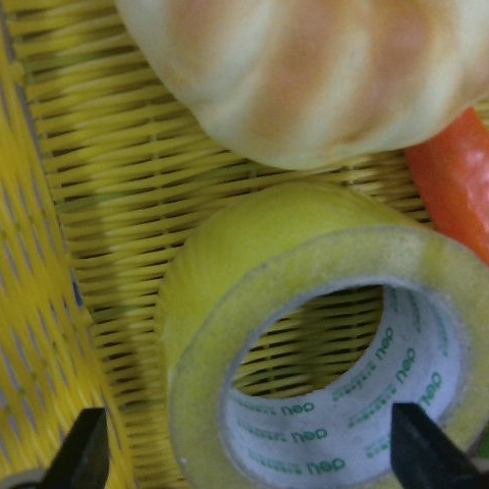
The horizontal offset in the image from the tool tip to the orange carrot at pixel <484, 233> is 3 inches right.
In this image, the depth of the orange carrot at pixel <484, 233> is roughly 6 inches.
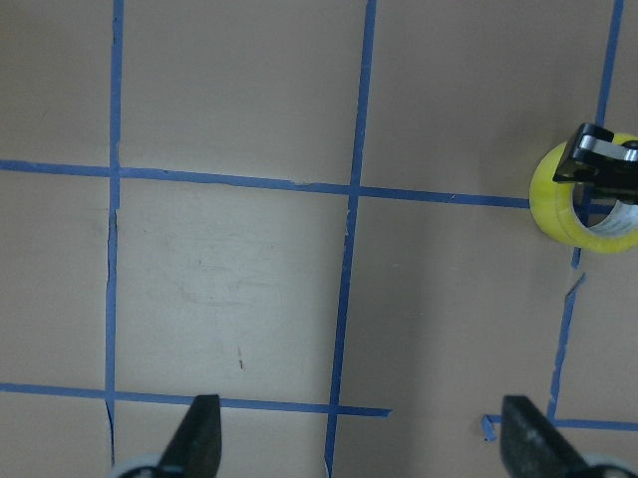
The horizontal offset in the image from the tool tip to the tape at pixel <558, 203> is 8 inches right.
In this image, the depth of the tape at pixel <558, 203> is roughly 17 inches.
